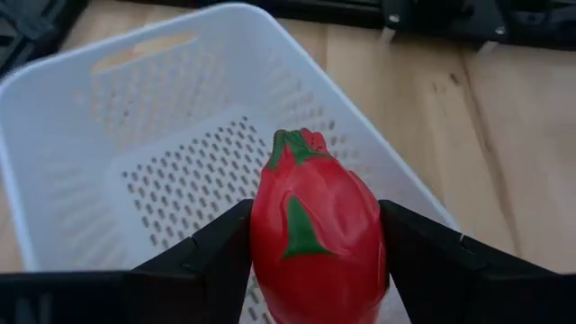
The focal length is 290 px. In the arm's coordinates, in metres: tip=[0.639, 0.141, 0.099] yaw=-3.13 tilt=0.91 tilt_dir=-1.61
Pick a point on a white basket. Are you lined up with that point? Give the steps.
White basket: pixel (98, 109)
Going straight down, the gripper lands at: (317, 215)
Error right in the picture ≈ -0.129 m
Error up in the picture ≈ 0.086 m
Picture right, in the arm's axes = (cos(yaw), sin(yaw)) = (cos(-3.13), sin(-3.13)) = (-1.000, -0.012)
Picture up, in the arm's axes = (-sin(yaw), cos(yaw)) = (0.012, -1.000)
Move = error right · picture right + error up · picture up = -0.129 · (-1.000, -0.012) + 0.086 · (0.012, -1.000) = (0.130, -0.084) m
New position = tip + move = (0.639, 0.141) + (0.130, -0.084) = (0.769, 0.057) m
Length of the move = √(0.130² + (-0.084)²) = 0.155 m
Lined up (within 0.02 m)? 0.155 ≥ 0.02, so no
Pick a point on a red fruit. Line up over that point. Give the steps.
Red fruit: pixel (317, 236)
Going straight down, the gripper lands at: (317, 215)
Error right in the picture ≈ -0.003 m
Error up in the picture ≈ -0.015 m
Picture right, in the arm's axes = (cos(yaw), sin(yaw)) = (cos(-3.13), sin(-3.13)) = (-1.000, -0.012)
Picture up, in the arm's axes = (-sin(yaw), cos(yaw)) = (0.012, -1.000)
Move = error right · picture right + error up · picture up = -0.003 · (-1.000, -0.012) + (-0.015) · (0.012, -1.000) = (0.003, 0.015) m
New position = tip + move = (0.639, 0.141) + (0.003, 0.015) = (0.642, 0.156) m
Length of the move = √(0.003² + 0.015²) = 0.015 m
Already lined up (within 0.02 m)? 0.015 < 0.02, so yes
